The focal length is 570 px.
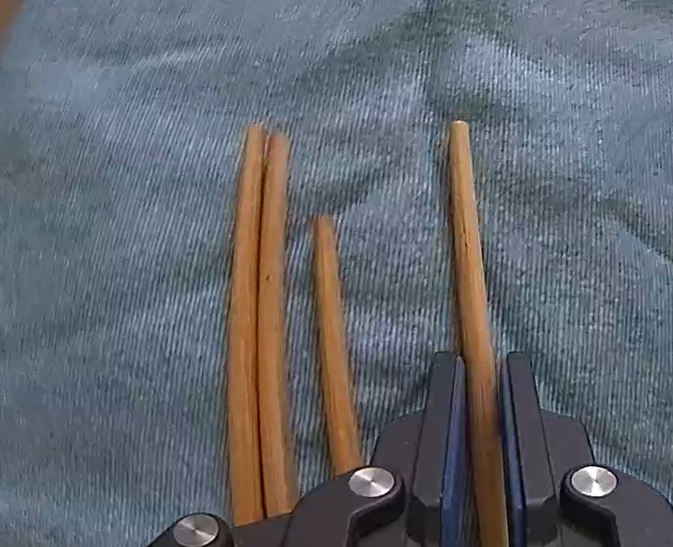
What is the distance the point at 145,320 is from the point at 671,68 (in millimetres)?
165

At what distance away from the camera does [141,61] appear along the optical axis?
6.03 inches

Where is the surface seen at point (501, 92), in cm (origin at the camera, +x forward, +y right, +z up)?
(14.3, 4.3, 4.9)

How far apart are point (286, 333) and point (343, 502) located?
0.190 ft

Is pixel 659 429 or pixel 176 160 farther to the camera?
pixel 176 160

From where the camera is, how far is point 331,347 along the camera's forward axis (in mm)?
128

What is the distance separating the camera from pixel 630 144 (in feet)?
0.450

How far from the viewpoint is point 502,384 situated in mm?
110

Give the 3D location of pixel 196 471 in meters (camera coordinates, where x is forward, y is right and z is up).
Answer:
(0.126, -0.035, -0.046)

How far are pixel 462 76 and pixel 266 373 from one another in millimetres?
92

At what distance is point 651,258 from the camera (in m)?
0.130

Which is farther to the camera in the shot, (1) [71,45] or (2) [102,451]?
(1) [71,45]

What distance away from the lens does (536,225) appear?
0.134m

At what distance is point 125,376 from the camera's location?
132mm

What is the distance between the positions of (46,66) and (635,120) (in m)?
0.179

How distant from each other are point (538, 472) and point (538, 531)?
1.2 cm

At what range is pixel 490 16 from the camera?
0.149 meters

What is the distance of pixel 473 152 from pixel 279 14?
0.070 m

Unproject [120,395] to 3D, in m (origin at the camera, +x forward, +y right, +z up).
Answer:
(0.131, -0.054, -0.030)

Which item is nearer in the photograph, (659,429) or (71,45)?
(659,429)

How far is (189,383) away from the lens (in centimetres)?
13.1
